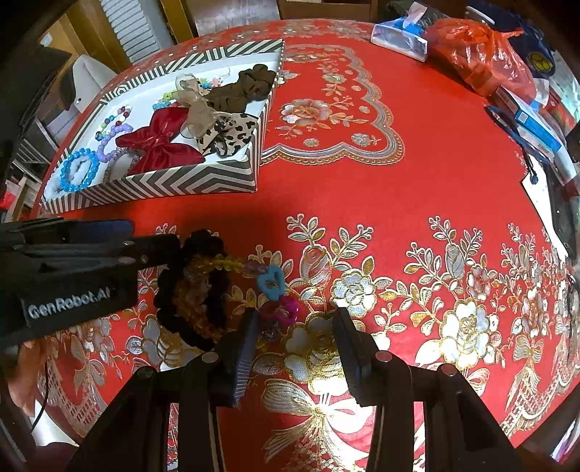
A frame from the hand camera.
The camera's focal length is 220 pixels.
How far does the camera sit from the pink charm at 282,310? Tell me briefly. 5 in from the camera.
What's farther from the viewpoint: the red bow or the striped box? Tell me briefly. Farther: the red bow
